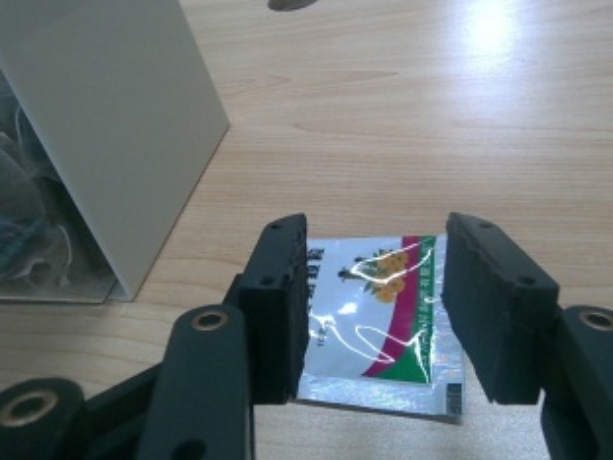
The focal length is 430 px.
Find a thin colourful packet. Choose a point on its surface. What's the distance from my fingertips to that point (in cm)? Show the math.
Where the fingertips would meet: at (374, 248), depth ~ 11.2 cm
Thin colourful packet: at (384, 358), depth ~ 15.0 cm
Ahead = object depth - fingertip depth = 15.0 - 11.2 = 3.8 cm
Right of the fingertips ~ 0.6 cm
Down from the fingertips ~ 4.1 cm
Total distance = sqrt(ahead**2 + right**2 + down**2) = sqrt(3.8**2 + 0.6**2 + 4.1**2) = 5.6 cm
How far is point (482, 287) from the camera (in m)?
0.079
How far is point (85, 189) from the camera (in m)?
0.162
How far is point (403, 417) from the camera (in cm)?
14.3
